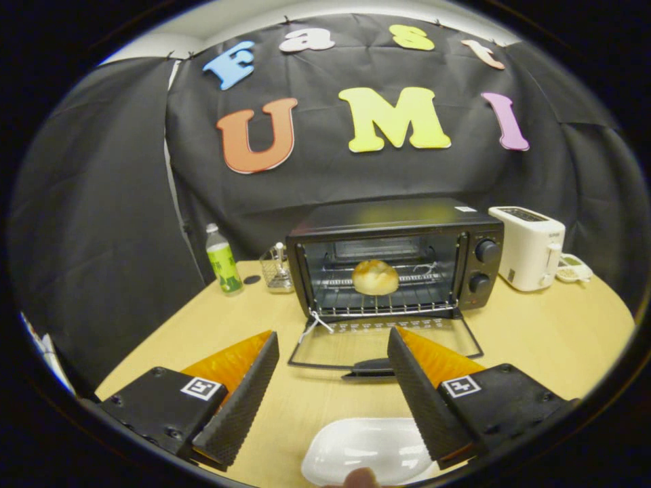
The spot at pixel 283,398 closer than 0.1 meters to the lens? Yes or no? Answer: no
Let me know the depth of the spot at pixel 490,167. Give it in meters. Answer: Somewhere near 0.555 meters.
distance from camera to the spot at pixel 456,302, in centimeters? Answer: Estimated at 30.8 centimeters.
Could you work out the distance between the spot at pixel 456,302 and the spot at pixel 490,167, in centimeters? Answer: roughly 59.4 centimeters
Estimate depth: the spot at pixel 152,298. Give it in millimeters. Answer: 604 millimeters.
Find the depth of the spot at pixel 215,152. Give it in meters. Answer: 0.681 meters or so.
